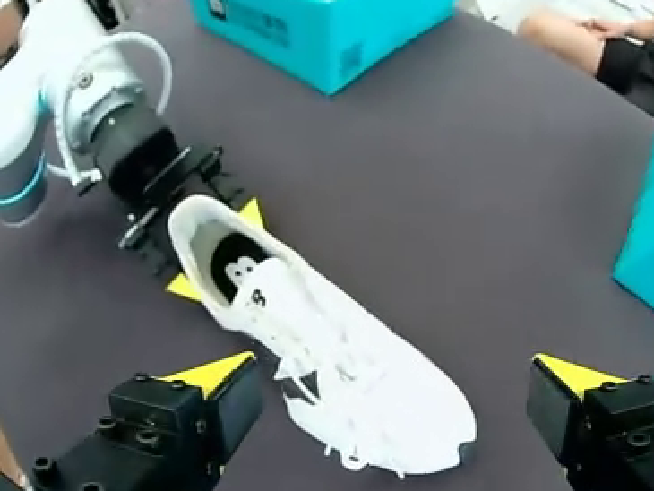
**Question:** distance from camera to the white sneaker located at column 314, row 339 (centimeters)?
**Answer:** Depth: 26 centimeters.

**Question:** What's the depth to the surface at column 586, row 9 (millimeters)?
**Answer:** The camera is 1860 millimeters from the surface at column 586, row 9.

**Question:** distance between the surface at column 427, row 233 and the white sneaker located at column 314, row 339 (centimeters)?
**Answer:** Somewhere around 18 centimeters.

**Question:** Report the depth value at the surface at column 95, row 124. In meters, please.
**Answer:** Estimated at 0.28 meters.

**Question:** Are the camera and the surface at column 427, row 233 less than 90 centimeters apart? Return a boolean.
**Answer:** True

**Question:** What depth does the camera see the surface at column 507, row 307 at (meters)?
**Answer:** Depth: 0.33 meters.

